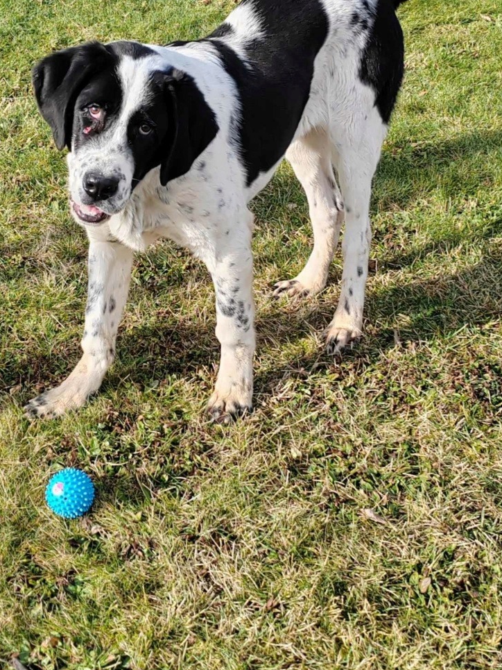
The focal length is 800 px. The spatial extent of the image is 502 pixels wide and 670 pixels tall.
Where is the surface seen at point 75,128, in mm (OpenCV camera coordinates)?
(-579, -678, 2609)

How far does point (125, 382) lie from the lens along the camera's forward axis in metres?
3.47

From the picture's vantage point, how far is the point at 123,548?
282 centimetres

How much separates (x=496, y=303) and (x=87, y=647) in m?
2.47

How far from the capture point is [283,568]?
2.76m

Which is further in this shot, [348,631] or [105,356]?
[105,356]

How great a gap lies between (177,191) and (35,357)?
1225mm

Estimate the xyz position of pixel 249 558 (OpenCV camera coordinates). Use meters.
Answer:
(-0.01, 0.78, 2.80)

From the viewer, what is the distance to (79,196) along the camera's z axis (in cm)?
257

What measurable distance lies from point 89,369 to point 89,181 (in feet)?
3.54

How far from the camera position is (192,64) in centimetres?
286

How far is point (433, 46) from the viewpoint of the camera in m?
6.10

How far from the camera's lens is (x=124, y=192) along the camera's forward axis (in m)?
2.57

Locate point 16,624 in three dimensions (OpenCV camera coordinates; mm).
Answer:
(-755, 929, 2580)

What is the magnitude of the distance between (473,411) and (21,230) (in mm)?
2546

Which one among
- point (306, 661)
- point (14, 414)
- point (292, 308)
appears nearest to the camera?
point (306, 661)

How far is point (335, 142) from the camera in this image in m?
3.49

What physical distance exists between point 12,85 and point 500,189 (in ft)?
11.0

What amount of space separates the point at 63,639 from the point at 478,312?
2398 mm

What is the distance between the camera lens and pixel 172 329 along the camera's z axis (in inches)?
149

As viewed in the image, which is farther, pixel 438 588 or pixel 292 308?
pixel 292 308

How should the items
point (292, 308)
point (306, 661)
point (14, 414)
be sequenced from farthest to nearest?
point (292, 308) → point (14, 414) → point (306, 661)

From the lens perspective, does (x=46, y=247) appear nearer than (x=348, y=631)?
No
